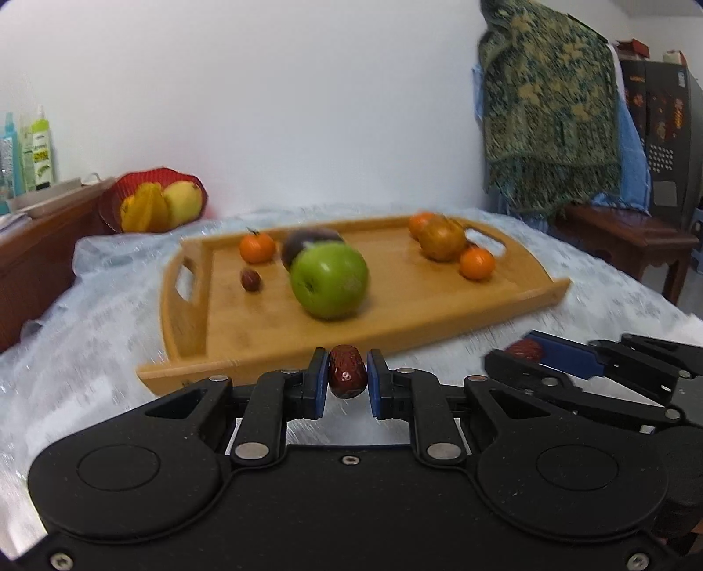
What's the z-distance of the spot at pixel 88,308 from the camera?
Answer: Approx. 0.289 m.
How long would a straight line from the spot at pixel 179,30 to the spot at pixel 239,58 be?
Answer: Approx. 0.167 m.
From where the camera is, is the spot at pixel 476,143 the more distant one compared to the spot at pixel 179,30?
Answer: Yes.
